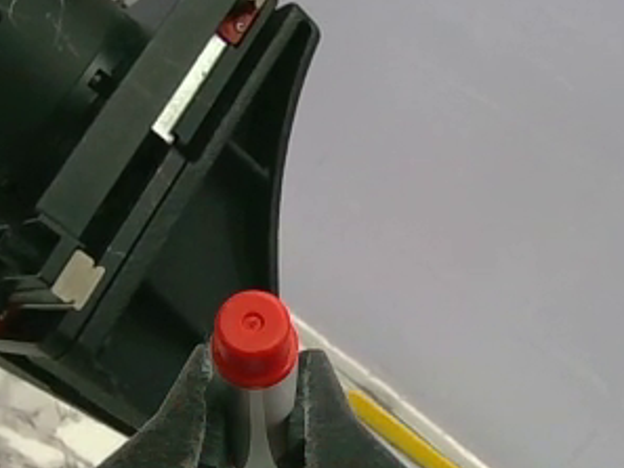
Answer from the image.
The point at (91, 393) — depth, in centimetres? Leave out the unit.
17
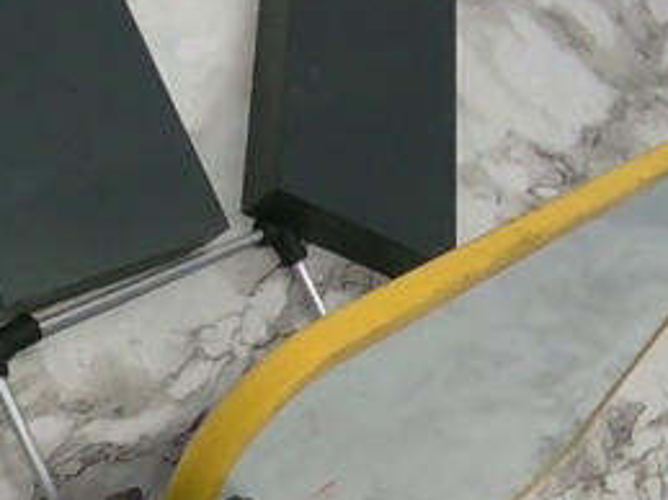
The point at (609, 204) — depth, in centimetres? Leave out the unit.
20
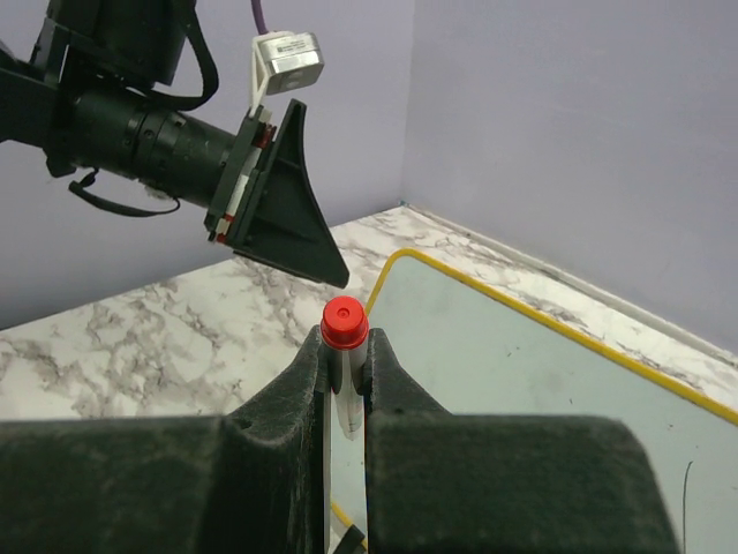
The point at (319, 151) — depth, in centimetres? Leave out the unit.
79
